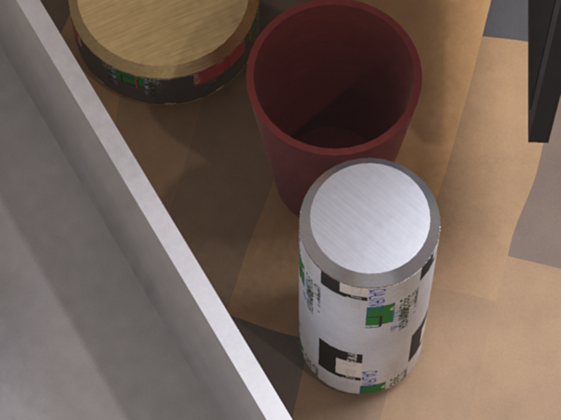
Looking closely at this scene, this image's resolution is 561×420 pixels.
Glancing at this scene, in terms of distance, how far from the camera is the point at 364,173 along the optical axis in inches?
32.09

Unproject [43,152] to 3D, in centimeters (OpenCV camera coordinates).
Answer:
(-10.6, -2.5, 96.4)

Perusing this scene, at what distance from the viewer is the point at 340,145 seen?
37.91 inches

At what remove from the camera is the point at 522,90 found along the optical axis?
0.978 metres

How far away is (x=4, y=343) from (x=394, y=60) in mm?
207

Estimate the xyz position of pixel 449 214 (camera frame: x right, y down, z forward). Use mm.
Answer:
(75, 2, 954)

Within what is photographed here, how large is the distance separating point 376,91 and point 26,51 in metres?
0.150

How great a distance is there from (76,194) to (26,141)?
0.035m

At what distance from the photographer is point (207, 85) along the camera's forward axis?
3.159ft

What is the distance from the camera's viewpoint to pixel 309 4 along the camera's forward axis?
884mm

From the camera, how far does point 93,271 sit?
37.05 inches

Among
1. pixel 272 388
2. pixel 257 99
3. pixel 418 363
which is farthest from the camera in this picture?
pixel 418 363

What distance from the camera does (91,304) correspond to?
0.935 metres

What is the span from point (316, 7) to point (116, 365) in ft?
0.579

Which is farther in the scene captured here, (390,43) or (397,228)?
(390,43)

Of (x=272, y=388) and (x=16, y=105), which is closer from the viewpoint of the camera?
(x=272, y=388)

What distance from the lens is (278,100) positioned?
3.032 ft

